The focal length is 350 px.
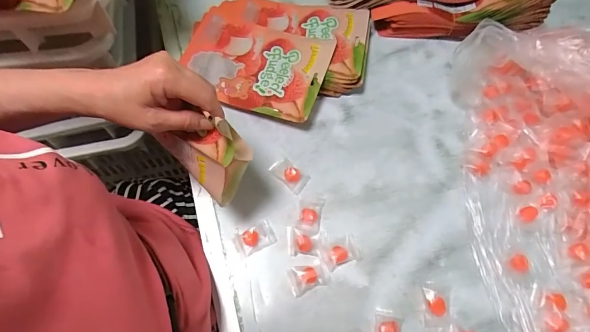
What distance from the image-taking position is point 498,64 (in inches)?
21.16

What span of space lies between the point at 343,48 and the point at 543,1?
0.980 ft

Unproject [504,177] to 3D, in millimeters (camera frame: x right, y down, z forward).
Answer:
(289, 16, 486)

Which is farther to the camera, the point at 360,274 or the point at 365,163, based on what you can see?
the point at 365,163

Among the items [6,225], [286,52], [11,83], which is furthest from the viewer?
[286,52]

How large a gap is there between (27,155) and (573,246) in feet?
1.921

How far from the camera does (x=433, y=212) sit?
47.0cm

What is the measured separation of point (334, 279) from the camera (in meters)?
0.433

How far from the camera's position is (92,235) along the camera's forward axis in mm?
264

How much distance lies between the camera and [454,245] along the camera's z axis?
0.454 metres

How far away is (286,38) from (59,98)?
0.360 metres

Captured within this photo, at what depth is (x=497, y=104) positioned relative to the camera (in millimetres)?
531

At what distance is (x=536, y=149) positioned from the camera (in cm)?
49.3

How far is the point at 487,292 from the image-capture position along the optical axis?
430mm

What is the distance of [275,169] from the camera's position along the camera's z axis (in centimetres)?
49.7

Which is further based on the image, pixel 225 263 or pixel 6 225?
pixel 225 263

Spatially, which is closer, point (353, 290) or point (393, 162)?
point (353, 290)

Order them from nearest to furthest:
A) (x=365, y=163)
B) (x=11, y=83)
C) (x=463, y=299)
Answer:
(x=11, y=83) → (x=463, y=299) → (x=365, y=163)

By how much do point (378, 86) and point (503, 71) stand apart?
0.188 meters

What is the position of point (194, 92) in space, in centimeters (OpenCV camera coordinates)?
(-9.9, -7.1, 34.2)

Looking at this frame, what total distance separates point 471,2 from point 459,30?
0.152ft

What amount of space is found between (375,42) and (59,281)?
22.25 inches

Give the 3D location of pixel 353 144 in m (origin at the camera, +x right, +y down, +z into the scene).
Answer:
(0.086, -0.031, 0.516)
